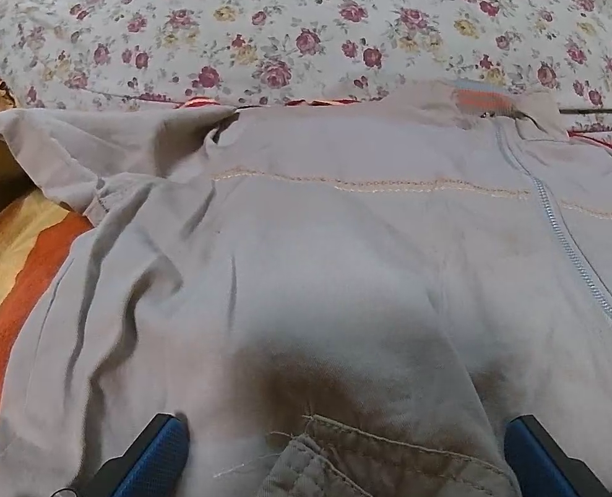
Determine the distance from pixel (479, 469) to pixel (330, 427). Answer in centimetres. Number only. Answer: 4.1
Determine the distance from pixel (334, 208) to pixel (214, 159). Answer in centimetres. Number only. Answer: 9.5
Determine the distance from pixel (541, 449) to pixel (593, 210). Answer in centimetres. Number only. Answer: 17.7
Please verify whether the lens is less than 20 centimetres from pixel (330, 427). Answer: yes
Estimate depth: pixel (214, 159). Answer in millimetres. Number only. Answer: 231
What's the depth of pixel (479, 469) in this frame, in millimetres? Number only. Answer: 75
